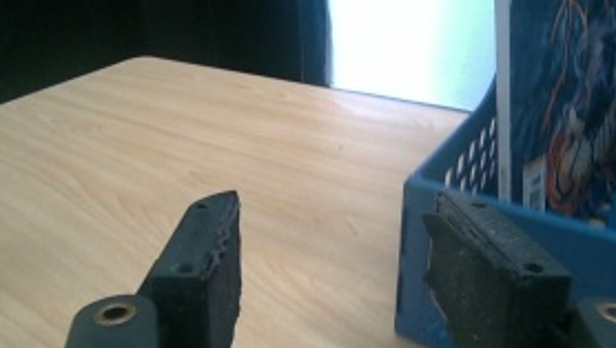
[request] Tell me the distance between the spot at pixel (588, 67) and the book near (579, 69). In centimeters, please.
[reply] 1.2 cm.
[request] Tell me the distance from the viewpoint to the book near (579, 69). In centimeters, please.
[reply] 25.7 cm.
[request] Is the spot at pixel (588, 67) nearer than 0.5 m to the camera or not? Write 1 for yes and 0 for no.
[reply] 1
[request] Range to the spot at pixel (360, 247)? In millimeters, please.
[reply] 296 mm.
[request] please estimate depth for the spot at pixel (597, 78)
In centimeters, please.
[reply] 27.6 cm.
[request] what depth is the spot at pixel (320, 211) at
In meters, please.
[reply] 0.332 m.
